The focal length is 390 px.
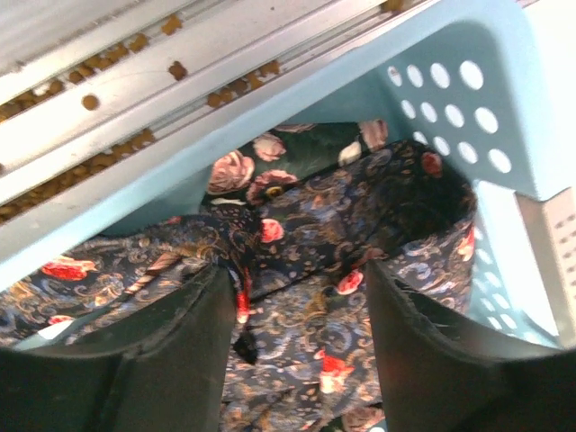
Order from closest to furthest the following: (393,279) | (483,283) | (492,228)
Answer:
(393,279), (492,228), (483,283)

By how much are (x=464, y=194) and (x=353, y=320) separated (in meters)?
0.068

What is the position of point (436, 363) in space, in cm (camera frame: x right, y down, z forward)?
(2.5, 2.5, 6.4)

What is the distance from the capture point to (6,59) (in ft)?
0.407

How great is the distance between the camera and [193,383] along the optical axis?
3.48 inches

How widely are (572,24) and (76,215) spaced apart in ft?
0.757

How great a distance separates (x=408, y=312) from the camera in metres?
0.087

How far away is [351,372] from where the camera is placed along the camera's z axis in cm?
16.5

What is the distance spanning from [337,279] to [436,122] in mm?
71

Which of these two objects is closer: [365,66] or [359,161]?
[365,66]

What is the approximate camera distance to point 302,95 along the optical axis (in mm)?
91

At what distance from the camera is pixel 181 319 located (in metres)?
0.085

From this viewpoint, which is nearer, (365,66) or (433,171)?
(365,66)

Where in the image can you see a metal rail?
(100, 81)

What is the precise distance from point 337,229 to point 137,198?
85mm

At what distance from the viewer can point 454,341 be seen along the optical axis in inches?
2.58

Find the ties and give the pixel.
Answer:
(316, 225)

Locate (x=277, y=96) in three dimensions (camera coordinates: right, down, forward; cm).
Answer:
(-0.2, -2.8, 9.0)

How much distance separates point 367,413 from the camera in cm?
19.0
